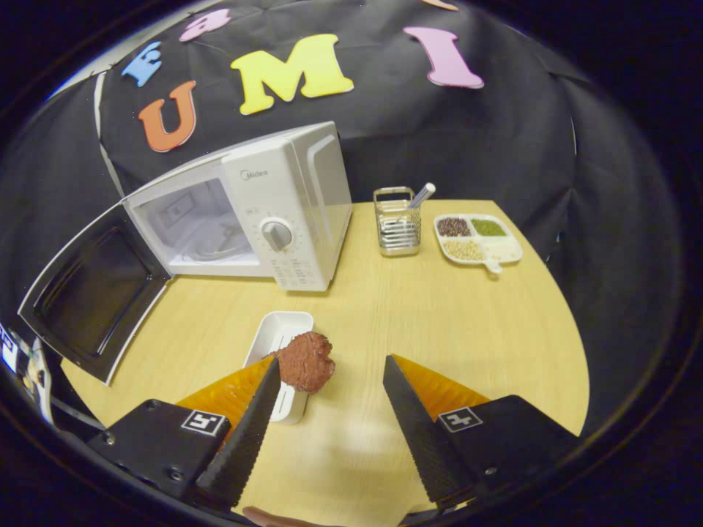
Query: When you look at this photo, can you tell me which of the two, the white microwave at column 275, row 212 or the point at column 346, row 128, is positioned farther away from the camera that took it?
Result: the point at column 346, row 128
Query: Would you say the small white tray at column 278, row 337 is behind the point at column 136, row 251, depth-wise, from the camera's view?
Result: no
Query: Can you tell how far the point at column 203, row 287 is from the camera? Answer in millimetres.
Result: about 408 mm
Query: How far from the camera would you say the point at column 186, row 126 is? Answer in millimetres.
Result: about 508 mm
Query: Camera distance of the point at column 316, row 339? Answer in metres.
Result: about 0.20 m
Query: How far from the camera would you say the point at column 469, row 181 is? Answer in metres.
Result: about 0.62 m
